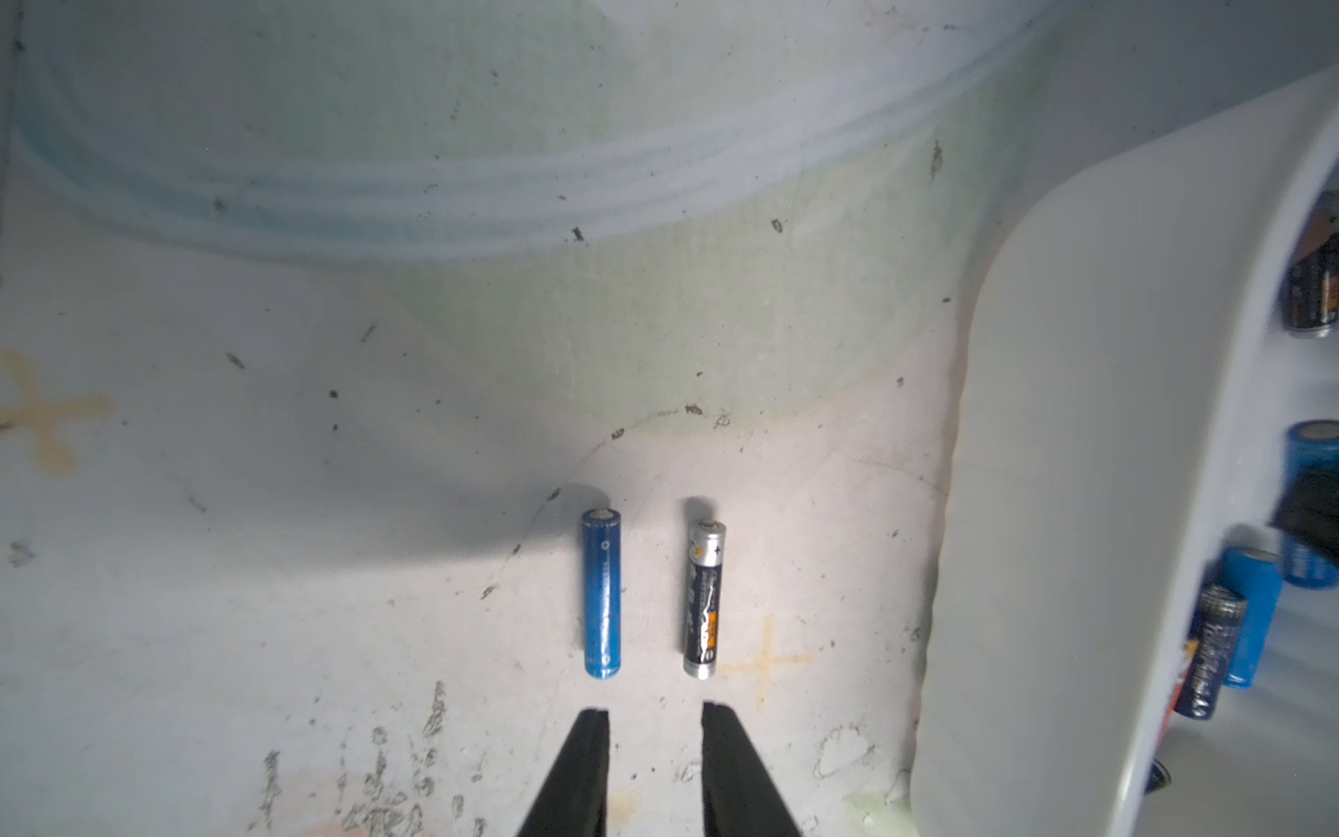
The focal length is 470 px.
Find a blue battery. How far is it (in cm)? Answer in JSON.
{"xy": [602, 521], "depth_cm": 11.9}
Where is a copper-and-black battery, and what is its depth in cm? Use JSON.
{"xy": [708, 530], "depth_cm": 12.5}
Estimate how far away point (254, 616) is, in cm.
11.6
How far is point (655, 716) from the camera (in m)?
0.144
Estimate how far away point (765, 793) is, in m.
0.068
